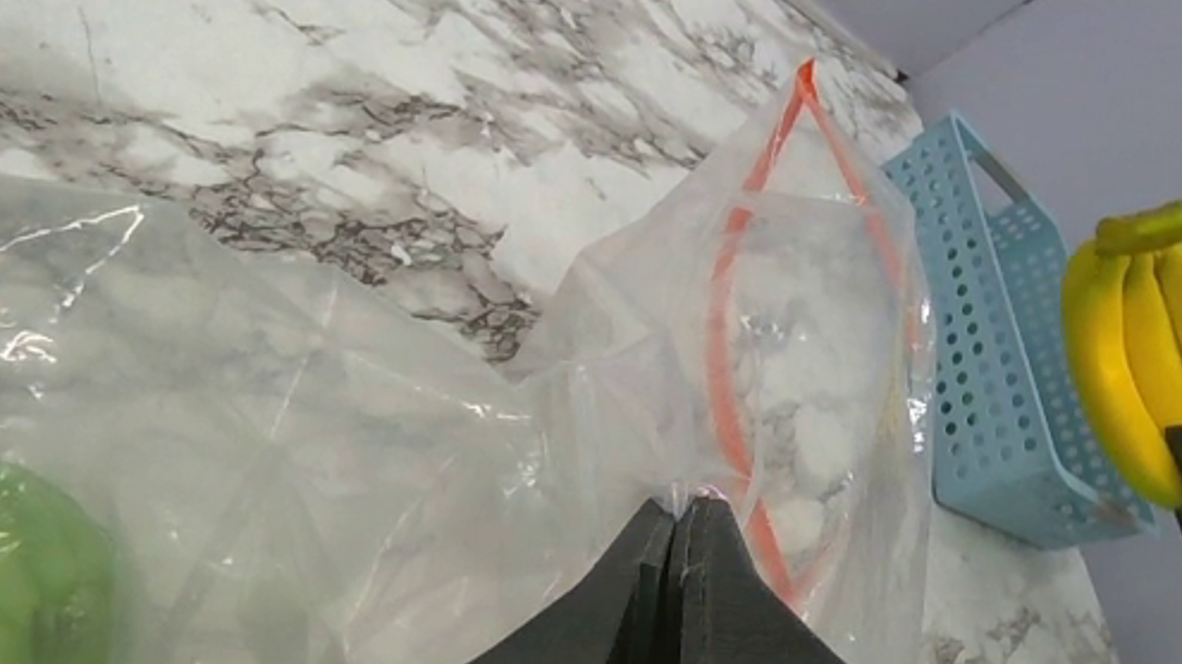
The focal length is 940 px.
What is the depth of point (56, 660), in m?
0.181
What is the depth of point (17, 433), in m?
0.193
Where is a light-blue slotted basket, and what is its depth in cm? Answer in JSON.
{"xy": [1020, 466], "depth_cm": 55.7}
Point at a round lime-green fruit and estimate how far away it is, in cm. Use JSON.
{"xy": [39, 521], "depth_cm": 18.6}
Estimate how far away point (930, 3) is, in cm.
85.5
